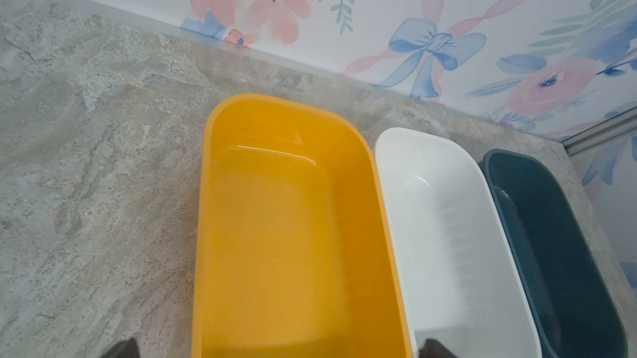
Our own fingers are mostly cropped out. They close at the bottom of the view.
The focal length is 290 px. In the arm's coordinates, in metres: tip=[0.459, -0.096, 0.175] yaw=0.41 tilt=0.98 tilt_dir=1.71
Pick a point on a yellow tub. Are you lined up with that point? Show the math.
Yellow tub: pixel (303, 352)
Going straight down, the gripper lands at: (201, 350)
Gap right in the picture ≈ 0.088 m
Gap up in the picture ≈ -0.003 m
Picture right, in the arm's axes = (cos(yaw), sin(yaw)) = (cos(0.41), sin(0.41)) = (0.917, 0.399)
Picture up, in the arm's axes = (-sin(yaw), cos(yaw)) = (-0.399, 0.917)
Move = gap right × picture right + gap up × picture up = 0.088 × (0.917, 0.399) + (-0.003) × (-0.399, 0.917) = (0.082, 0.032) m
Goal = tip + move = (0.459, -0.096) + (0.082, 0.032) = (0.541, -0.064) m
Length of the move = √(0.082² + 0.032²) = 0.088 m
Lined up (within 0.02 m)? 0.088 ≥ 0.02, so no
